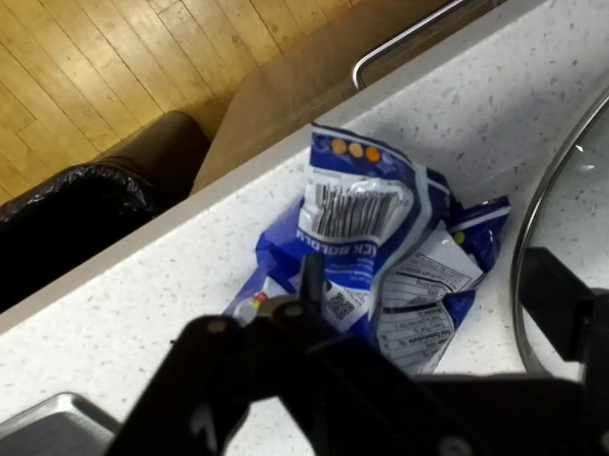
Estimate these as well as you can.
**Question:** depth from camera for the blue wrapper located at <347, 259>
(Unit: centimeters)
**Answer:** 17.9 cm

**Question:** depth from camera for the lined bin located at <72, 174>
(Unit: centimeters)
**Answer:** 56.7 cm

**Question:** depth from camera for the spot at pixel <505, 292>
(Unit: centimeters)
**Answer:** 24.0 cm

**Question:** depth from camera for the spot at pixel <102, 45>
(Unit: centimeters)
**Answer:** 97.1 cm

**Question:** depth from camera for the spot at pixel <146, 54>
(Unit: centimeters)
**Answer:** 98.3 cm

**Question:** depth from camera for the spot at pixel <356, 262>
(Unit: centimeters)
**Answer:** 17.5 cm

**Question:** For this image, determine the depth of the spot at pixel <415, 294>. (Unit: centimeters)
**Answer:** 19.9 cm

